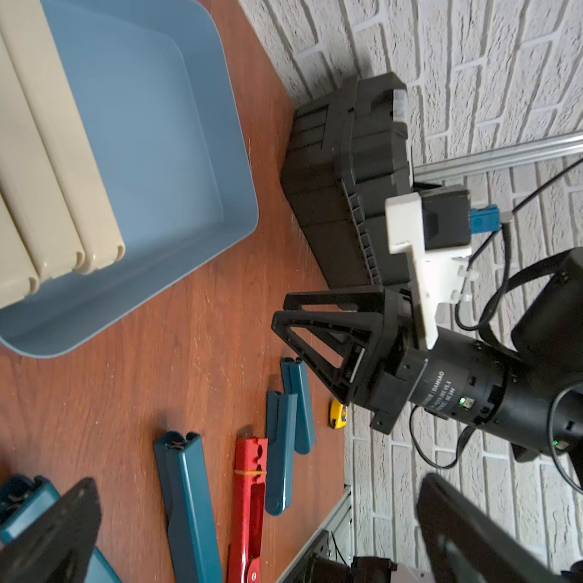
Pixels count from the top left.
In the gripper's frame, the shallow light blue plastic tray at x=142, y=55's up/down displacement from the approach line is 13.5 cm up.
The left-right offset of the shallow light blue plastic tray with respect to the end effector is 10.2 cm left.
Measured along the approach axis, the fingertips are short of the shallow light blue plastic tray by 26.9 cm.
